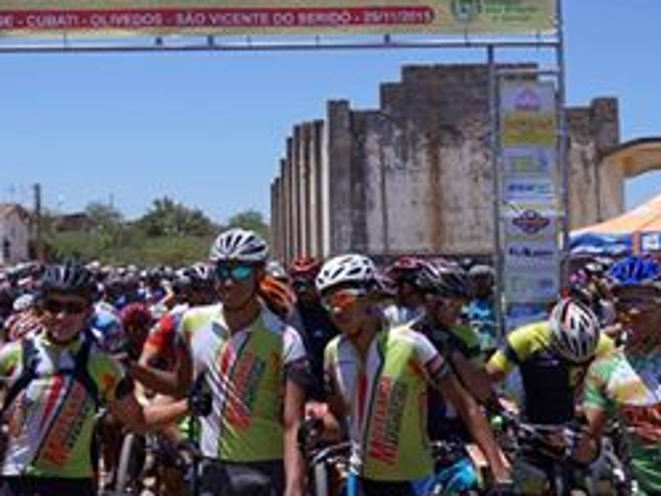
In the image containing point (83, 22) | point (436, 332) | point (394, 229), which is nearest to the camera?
point (436, 332)

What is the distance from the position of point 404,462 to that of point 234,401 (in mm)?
912

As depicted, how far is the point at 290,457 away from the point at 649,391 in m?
1.65

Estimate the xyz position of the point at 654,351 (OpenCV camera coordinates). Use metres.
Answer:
(1.47, 0.47, 6.22)

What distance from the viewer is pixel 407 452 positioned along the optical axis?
256 inches

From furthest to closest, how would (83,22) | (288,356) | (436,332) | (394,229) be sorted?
1. (394,229)
2. (83,22)
3. (436,332)
4. (288,356)

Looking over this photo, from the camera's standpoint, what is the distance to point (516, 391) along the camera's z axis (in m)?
8.31

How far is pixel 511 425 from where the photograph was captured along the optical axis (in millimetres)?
7953

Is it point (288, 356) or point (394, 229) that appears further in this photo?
point (394, 229)

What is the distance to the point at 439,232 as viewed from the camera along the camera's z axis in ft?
107

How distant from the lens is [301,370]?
6.22 metres

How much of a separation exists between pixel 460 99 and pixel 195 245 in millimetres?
45897

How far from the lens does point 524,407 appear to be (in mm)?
8218

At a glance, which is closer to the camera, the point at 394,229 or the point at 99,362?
the point at 99,362

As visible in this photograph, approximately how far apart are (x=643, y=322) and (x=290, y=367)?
1.62 meters

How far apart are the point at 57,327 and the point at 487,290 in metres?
6.46

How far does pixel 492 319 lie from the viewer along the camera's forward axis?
12877mm

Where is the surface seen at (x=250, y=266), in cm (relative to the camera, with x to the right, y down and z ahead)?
(-38, 9, 617)

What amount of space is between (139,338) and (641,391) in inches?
273

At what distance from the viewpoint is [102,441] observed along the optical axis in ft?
36.1

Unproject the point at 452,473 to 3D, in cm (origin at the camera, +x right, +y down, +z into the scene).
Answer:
(68, 127, 756)

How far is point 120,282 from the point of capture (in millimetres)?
16933
